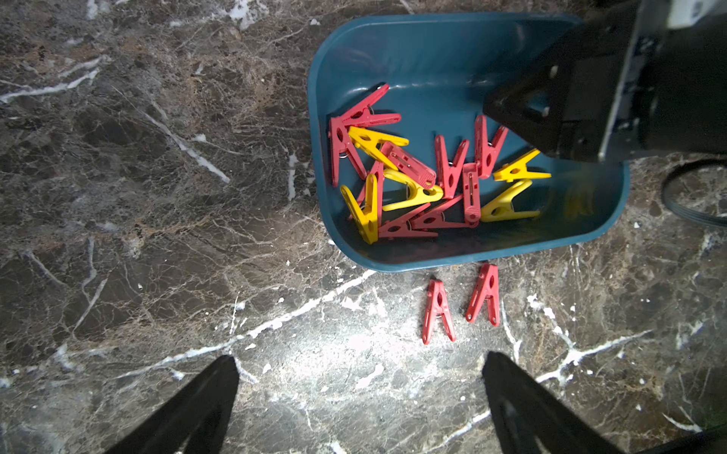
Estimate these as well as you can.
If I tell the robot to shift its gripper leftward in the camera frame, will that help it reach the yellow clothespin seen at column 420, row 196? no
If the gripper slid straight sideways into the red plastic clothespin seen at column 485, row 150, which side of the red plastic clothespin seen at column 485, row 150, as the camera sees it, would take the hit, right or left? left
